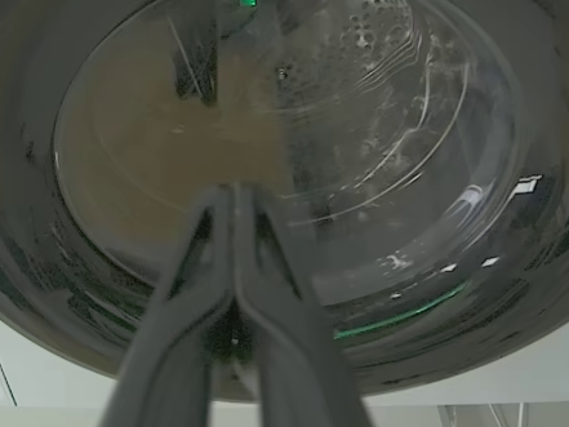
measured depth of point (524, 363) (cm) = 59.8
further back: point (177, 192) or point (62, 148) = point (177, 192)
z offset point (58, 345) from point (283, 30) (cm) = 10.8
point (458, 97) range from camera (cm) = 40.1
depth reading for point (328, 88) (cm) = 42.3
